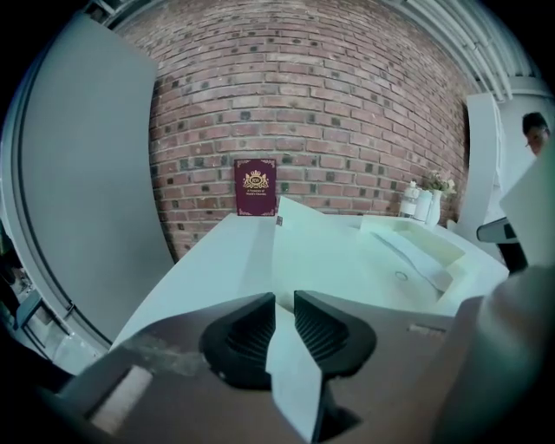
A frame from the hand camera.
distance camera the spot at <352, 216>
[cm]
Around 56.4 centimeters.
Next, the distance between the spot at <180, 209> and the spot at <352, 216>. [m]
It's about 0.812 meters.
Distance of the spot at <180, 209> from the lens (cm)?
The camera is 53.2 centimeters from the spot at <180, 209>.
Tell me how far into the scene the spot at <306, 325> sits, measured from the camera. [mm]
Roughly 83 millimeters.
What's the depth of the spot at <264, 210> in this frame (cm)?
Roughly 50.3 centimeters from the viewpoint.
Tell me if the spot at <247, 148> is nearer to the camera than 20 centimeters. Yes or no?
No
